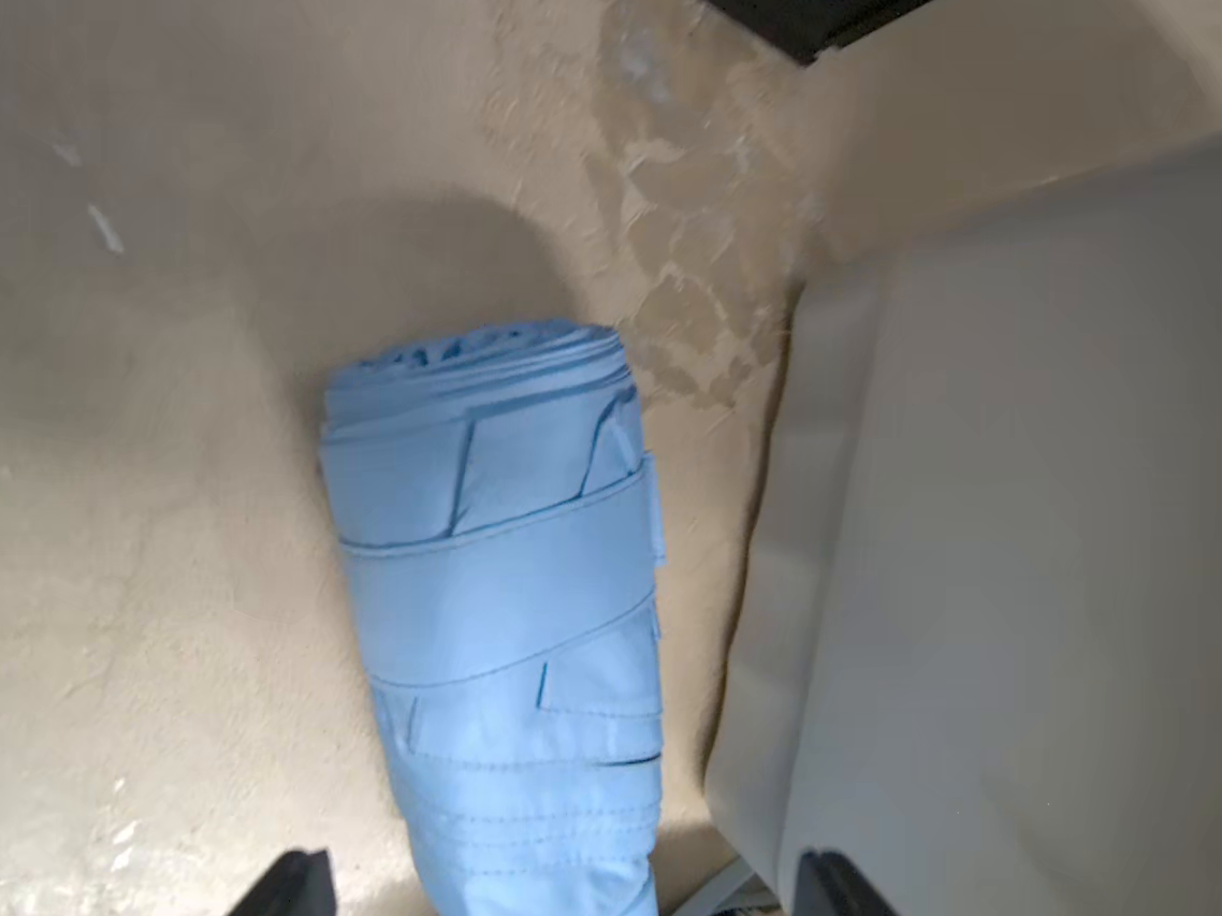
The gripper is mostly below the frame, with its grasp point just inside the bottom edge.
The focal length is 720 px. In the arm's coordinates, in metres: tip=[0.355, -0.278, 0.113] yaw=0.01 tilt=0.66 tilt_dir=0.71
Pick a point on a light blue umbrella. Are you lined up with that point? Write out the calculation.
Light blue umbrella: at (510, 636)
Going straight down, the gripper lands at: (421, 731)
Offset right in the image ≈ 0.016 m
Offset up in the image ≈ 0.018 m
Image right, in the arm's axes = (cos(yaw), sin(yaw)) = (cos(0.01), sin(0.01)) = (1.000, 0.010)
Image up, in the arm's axes = (-sin(yaw), cos(yaw)) = (-0.010, 1.000)
Move = offset right × image right + offset up × image up = 0.016 × (1.000, 0.010) + 0.018 × (-0.010, 1.000) = (0.016, 0.018) m
New position = tip + move = (0.355, -0.278) + (0.016, 0.018) = (0.371, -0.260) m
Distance to move = √(0.016² + 0.018²) = 0.024 m
Lined up (within 0.02 m)? 0.024 ≥ 0.02, so no
